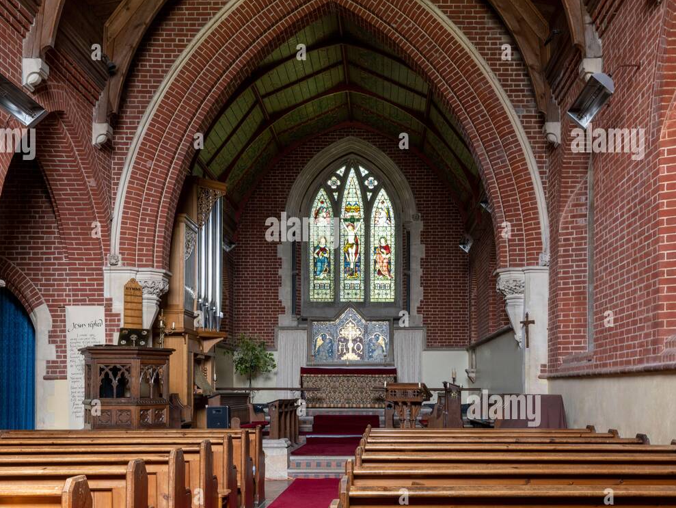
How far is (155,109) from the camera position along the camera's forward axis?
11609 mm

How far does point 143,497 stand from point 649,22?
5.54 m

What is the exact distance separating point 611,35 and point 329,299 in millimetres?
12268

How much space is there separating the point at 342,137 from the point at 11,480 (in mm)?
16405

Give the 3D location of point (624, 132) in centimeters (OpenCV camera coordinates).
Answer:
(256, -108, 797)

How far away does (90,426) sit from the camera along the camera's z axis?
374 inches

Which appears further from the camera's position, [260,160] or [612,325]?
[260,160]

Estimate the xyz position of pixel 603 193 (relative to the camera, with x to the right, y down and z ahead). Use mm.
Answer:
(2684, -607, 8999)

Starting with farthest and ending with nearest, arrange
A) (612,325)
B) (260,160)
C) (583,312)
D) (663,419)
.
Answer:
(260,160) > (583,312) > (612,325) > (663,419)

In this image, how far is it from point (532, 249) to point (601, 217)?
2.31 metres

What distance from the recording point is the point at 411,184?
19787mm

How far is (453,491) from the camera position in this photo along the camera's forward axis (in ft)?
10.3

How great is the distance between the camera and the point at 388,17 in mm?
11645

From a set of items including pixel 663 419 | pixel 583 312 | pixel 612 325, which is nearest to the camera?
pixel 663 419

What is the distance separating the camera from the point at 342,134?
65.1 feet

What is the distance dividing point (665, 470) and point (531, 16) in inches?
314

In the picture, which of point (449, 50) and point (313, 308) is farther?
point (313, 308)

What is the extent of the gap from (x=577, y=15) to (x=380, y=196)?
36.9ft

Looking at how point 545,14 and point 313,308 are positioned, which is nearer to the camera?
point 545,14

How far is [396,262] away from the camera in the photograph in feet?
65.7

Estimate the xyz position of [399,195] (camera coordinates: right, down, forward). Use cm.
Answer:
(138, -130, 1982)

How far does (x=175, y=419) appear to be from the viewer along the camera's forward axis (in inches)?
453

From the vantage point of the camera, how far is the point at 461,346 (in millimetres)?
19311
